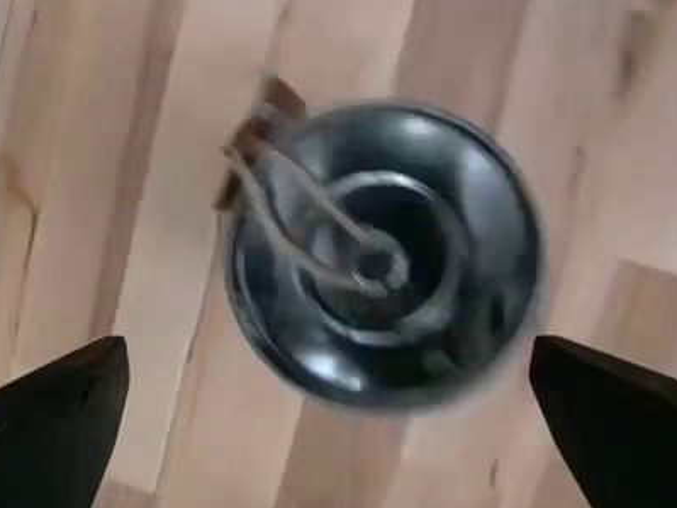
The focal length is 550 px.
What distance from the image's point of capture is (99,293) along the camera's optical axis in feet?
0.770

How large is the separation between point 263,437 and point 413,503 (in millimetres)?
69

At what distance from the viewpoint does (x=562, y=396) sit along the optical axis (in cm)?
10.0

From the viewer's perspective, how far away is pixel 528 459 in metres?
0.228

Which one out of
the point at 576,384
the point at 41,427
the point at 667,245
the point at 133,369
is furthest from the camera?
the point at 133,369

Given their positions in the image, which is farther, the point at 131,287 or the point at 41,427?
the point at 131,287

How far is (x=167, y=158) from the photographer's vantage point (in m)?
0.226

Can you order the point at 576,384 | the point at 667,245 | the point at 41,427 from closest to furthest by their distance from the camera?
the point at 41,427, the point at 576,384, the point at 667,245

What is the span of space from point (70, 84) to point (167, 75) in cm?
4.4

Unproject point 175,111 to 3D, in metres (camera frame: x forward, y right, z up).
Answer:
(0.224, -0.068, 0.059)

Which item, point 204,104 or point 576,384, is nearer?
point 576,384

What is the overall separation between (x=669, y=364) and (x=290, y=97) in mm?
179

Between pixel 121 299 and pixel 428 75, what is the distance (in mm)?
158

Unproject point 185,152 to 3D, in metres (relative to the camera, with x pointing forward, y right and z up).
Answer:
(0.225, -0.064, 0.042)

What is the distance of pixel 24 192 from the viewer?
232 millimetres

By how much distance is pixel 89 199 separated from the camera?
0.230 metres

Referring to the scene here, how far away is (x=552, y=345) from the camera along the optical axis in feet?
0.341

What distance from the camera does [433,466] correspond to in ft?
0.759

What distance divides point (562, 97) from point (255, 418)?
17.8 centimetres

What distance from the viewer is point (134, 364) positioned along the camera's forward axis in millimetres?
237

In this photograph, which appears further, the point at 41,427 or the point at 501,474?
the point at 501,474

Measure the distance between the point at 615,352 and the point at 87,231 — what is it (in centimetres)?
22.2

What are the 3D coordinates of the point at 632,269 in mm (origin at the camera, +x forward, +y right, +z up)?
(217, 110, -6)
